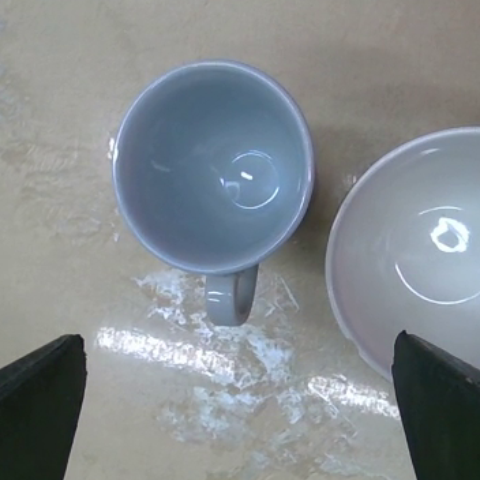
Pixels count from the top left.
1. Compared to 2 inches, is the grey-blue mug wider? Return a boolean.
true
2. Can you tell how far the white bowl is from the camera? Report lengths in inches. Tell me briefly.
It's roughly 10.8 inches from the lens.
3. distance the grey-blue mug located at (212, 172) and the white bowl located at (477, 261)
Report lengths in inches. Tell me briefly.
Best guess: 5.7 inches.
